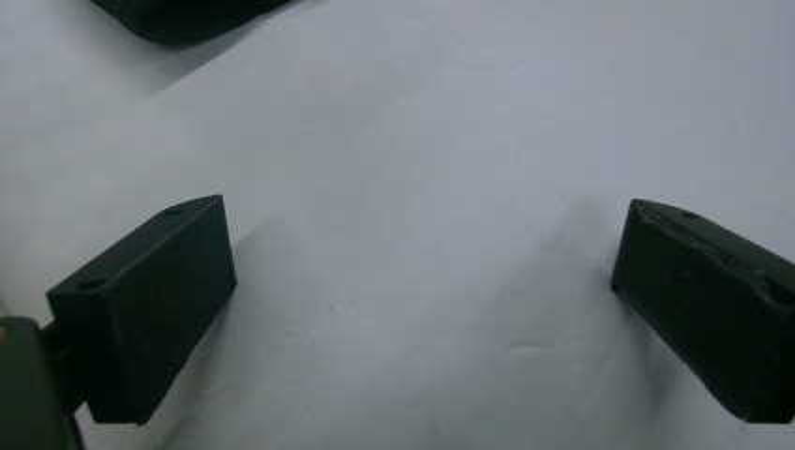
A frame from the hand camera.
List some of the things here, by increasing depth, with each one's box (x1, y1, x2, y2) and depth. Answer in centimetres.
1. black object: [0, 195, 236, 450], 6.3 cm
2. black object: [611, 201, 795, 424], 6.8 cm

